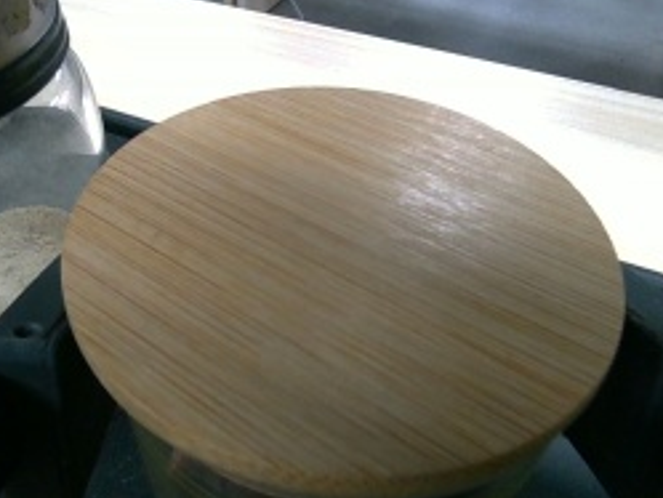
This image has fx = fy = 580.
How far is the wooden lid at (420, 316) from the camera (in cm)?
5.8
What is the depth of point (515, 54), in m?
1.665
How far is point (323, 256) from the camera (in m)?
0.062
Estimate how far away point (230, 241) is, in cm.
6.4
